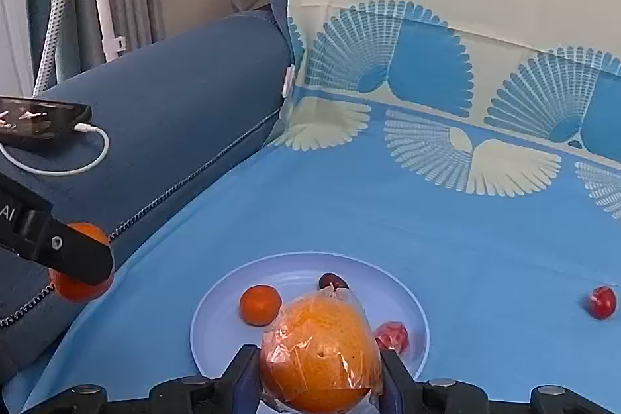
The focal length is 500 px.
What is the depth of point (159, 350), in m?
0.40
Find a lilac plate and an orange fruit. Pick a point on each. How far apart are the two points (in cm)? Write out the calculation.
Lilac plate: at (218, 332), depth ≈ 41.6 cm
Orange fruit: at (259, 306), depth ≈ 42.1 cm
Offset in the image plane ≈ 4.2 cm
Depth offset = 42.1 - 41.6 = 0.5 cm
Total distance = √(offset in the image plane² + depth offset²) = √(4.2² + 0.5²) = 4.2 cm
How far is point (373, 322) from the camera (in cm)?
43.2
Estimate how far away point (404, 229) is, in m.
0.56
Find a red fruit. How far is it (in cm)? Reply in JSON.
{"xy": [601, 300], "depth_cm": 42.4}
